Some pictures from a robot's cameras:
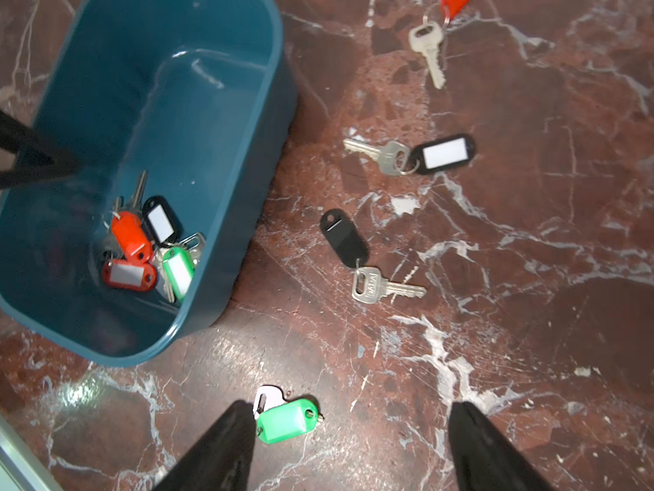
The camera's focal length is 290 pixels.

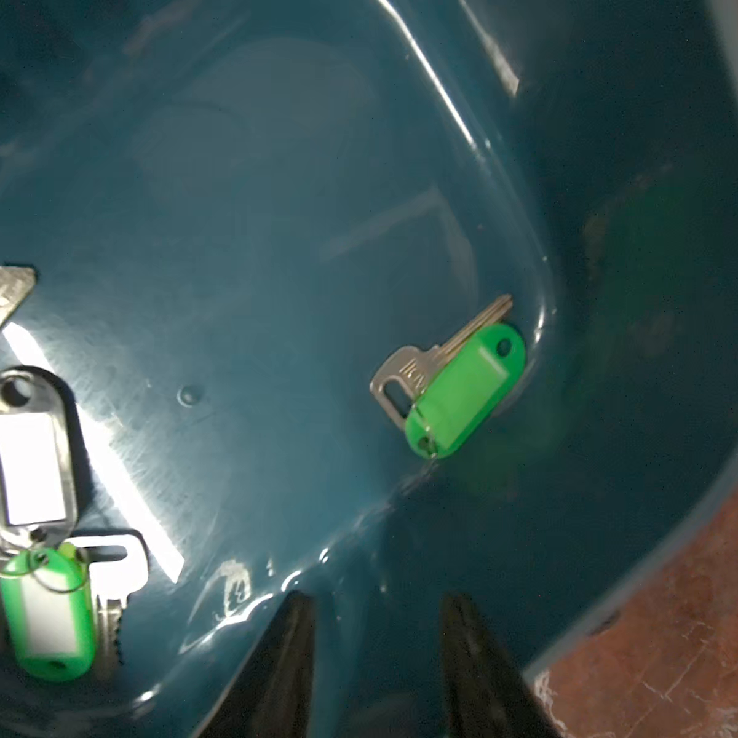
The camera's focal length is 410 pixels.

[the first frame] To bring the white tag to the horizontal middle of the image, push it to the left.
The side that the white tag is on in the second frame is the left.
